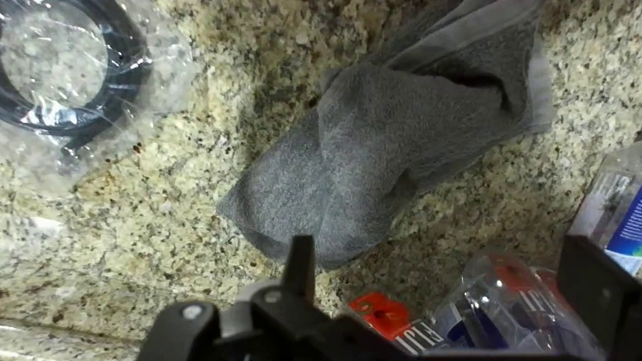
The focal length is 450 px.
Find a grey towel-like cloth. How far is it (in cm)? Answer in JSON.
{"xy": [444, 94], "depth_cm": 32.1}
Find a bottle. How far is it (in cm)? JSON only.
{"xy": [639, 185], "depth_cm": 41.0}
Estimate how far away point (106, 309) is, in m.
0.417
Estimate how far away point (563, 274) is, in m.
0.159
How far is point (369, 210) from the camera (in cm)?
34.0
